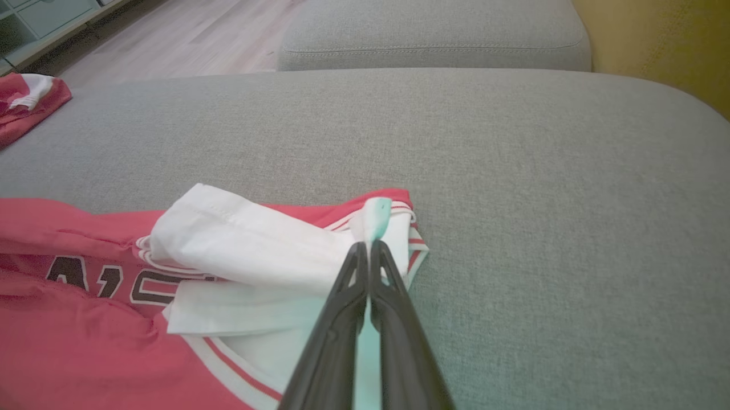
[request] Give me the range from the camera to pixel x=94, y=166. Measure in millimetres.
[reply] Around 273 mm.
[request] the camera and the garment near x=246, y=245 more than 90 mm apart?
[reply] Yes.
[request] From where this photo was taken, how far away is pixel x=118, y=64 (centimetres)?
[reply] Around 144.9 cm.
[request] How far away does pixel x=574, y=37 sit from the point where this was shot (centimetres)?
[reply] Around 41.6 cm.
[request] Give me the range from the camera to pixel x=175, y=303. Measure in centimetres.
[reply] Around 15.9 cm.
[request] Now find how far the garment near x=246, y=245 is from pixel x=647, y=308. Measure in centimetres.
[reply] Around 22.4 cm.
